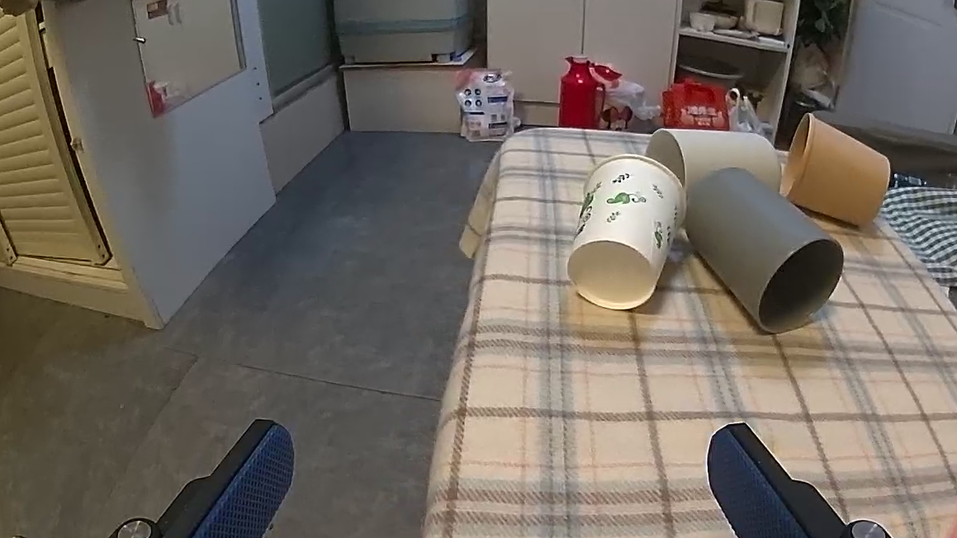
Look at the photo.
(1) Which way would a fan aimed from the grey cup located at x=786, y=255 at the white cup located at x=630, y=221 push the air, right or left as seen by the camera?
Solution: left
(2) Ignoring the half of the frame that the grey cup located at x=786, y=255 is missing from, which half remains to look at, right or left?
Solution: right
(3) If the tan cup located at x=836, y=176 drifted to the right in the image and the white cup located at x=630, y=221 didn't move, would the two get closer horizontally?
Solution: no
